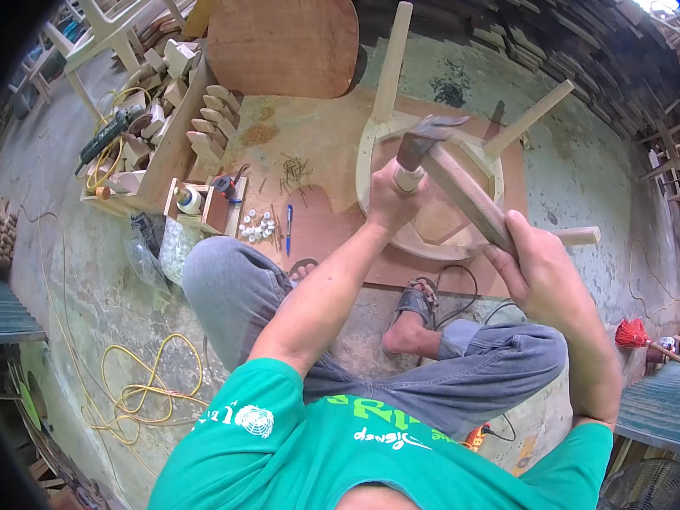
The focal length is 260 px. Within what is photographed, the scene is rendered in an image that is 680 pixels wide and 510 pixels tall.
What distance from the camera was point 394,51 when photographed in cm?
50.9

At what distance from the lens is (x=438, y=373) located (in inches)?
17.26

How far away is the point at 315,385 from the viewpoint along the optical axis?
408 mm

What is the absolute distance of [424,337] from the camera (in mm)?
584

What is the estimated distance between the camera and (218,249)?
29.0cm

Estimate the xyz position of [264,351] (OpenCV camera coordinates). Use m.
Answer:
(-0.089, 0.110, 0.279)

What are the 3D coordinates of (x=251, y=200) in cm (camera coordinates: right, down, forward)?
(-27.2, -16.6, 75.3)

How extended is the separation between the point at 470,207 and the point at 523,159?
99.5 centimetres

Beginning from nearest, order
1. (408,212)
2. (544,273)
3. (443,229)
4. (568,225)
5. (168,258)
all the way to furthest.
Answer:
(544,273), (408,212), (168,258), (443,229), (568,225)

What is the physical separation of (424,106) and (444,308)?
0.74 m

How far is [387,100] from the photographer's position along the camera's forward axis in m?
0.69

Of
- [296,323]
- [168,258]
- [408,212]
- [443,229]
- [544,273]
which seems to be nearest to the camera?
[544,273]

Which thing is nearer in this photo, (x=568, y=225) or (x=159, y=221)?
(x=159, y=221)

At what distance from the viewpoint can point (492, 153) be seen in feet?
2.56

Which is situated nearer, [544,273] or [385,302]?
[544,273]

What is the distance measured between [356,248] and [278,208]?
0.46 metres

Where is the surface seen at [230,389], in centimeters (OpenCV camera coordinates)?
(-11.3, 13.2, 22.2)

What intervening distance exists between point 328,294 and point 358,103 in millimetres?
775

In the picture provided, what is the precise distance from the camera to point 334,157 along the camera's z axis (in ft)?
2.58

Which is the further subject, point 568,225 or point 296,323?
point 568,225

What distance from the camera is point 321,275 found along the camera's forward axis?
344mm

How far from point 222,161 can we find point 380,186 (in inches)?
25.23

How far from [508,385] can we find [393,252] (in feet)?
1.64
